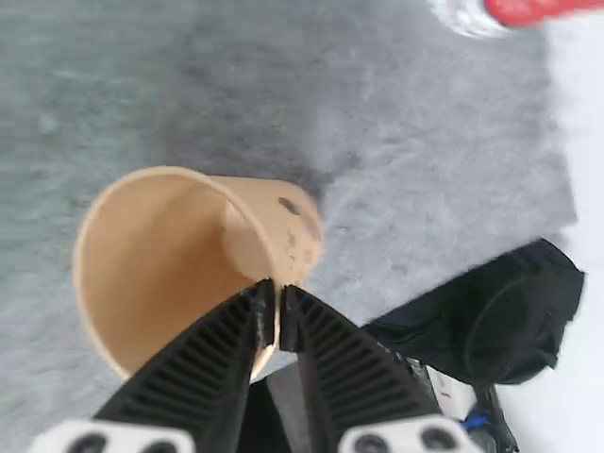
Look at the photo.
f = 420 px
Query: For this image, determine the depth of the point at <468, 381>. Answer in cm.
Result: 70.8 centimeters.
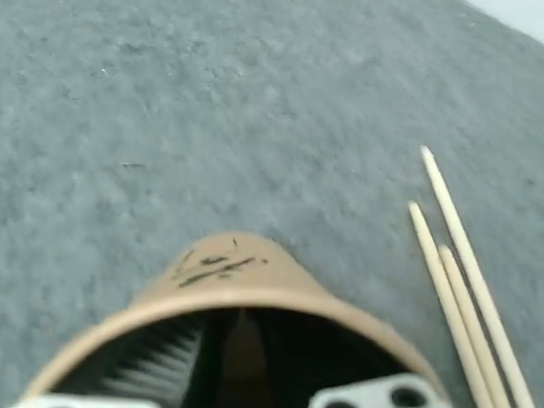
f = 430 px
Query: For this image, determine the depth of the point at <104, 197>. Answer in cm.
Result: 19.3 centimeters.
